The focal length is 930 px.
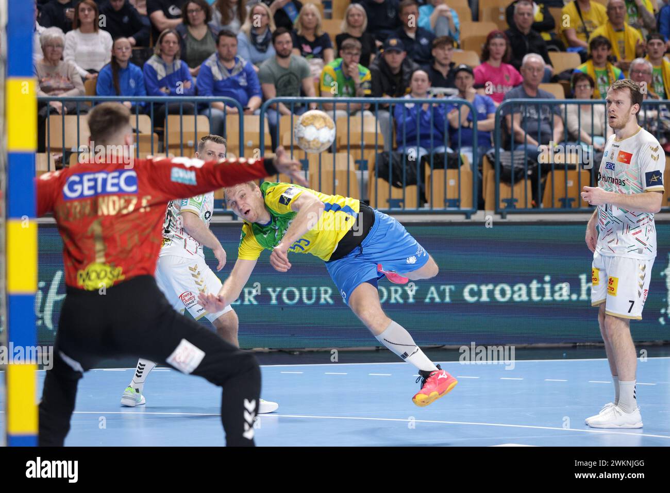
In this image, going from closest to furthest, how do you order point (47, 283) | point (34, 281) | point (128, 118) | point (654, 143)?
point (34, 281) < point (128, 118) < point (654, 143) < point (47, 283)

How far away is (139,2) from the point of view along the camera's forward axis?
13422 mm

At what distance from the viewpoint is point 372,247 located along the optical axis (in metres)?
7.27

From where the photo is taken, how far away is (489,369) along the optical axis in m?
9.77

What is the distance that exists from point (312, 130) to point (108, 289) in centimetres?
537

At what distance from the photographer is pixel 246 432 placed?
15.0 ft

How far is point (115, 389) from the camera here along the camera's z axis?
28.4ft

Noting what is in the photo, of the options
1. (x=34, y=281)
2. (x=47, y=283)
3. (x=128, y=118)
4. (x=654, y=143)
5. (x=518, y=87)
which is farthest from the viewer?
(x=518, y=87)

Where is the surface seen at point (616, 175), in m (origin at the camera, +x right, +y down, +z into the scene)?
(2.09, -0.53, 6.91)

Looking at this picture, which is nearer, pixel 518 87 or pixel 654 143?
pixel 654 143

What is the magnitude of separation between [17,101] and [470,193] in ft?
26.1

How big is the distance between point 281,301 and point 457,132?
325 centimetres

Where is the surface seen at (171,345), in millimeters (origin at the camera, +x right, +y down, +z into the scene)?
(-787, 476, 4473)

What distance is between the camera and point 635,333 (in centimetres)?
1117

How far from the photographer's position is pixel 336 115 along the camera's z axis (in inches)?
455

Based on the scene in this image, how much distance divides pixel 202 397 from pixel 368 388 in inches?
60.7

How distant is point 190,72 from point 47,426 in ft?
27.1

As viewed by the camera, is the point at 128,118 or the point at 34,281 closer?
the point at 34,281

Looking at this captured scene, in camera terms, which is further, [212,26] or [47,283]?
[212,26]

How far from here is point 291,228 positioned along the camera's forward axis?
6328mm

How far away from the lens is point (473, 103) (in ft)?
40.2

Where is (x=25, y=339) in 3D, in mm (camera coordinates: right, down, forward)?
(-1311, 395, 3939)

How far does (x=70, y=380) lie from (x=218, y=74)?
7716 millimetres
